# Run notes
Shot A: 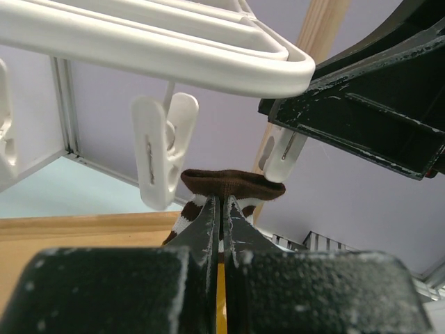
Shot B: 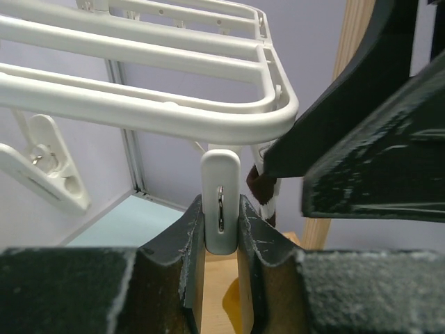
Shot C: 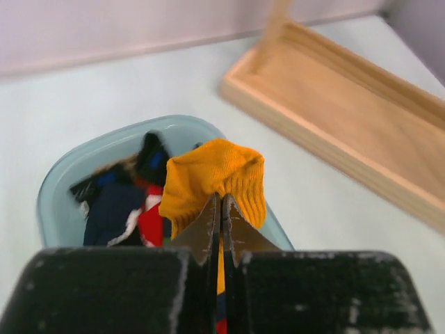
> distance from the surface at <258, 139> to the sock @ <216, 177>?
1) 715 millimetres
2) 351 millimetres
2
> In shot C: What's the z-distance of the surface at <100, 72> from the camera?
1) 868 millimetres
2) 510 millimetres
2
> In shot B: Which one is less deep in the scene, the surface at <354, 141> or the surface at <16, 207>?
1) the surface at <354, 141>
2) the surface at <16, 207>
1
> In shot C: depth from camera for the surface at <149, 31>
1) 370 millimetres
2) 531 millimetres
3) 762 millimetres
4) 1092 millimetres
2
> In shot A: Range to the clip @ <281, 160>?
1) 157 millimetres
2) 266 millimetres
1
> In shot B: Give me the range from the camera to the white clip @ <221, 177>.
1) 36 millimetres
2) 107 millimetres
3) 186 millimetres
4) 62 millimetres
2
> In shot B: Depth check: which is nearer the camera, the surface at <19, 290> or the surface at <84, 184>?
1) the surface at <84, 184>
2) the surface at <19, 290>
2
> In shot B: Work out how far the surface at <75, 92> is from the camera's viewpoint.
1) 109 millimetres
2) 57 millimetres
1
